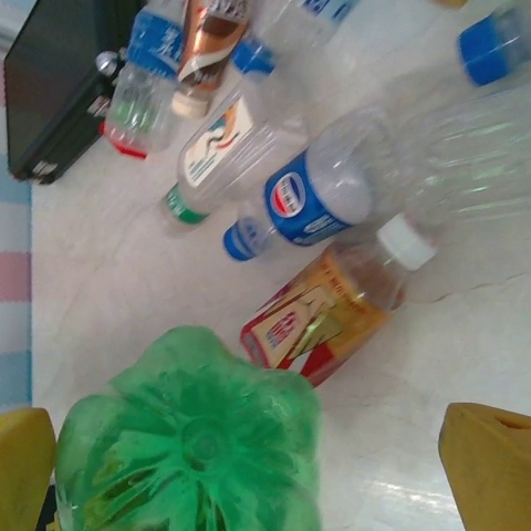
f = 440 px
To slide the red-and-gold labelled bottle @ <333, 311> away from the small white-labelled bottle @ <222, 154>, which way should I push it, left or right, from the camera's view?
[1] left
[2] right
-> 2
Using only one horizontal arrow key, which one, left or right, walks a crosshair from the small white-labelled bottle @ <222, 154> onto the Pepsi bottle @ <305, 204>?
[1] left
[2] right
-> 2
